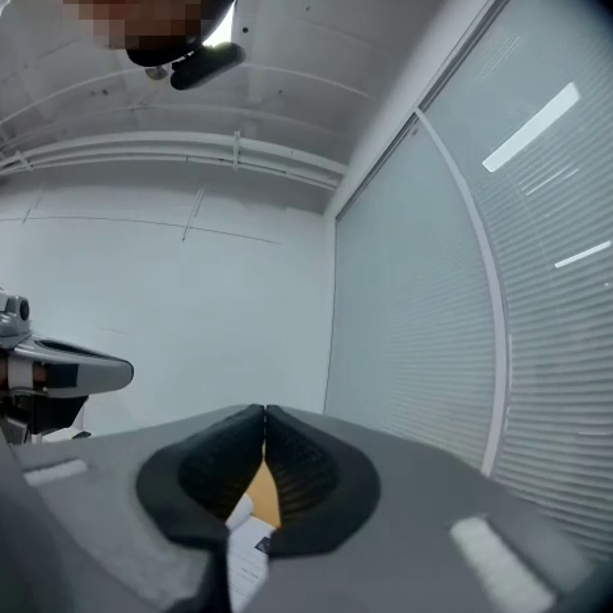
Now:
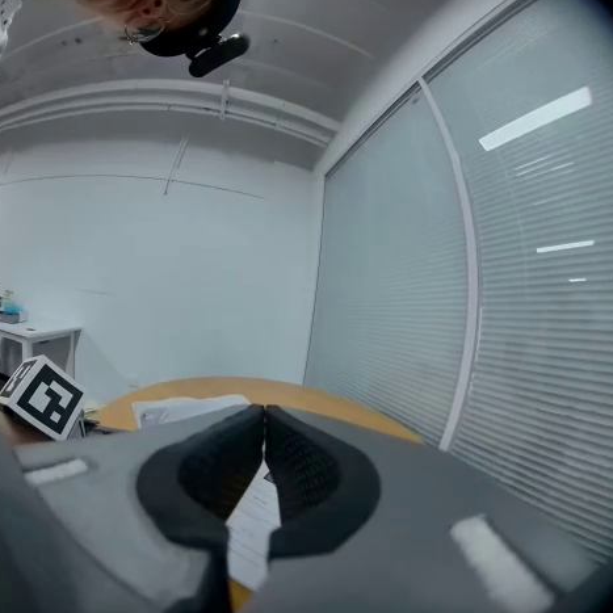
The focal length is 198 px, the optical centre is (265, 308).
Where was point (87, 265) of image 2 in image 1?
[107, 305]
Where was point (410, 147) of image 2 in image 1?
[414, 178]
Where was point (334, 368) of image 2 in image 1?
[354, 416]
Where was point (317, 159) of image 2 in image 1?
[327, 203]
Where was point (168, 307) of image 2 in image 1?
[182, 350]
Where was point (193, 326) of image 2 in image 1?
[207, 370]
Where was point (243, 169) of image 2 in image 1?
[257, 217]
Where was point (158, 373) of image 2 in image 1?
[168, 416]
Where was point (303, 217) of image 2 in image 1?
[317, 259]
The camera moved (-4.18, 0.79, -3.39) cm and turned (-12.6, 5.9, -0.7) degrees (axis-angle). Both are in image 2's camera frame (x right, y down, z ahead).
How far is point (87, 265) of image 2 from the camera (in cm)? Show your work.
Same point in image 1: (107, 305)
Lens distortion: too large to triangulate
Estimated depth: about 132.7 cm
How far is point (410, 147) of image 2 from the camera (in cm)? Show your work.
Same point in image 1: (414, 178)
Lens distortion: too large to triangulate
Estimated depth: about 69.5 cm
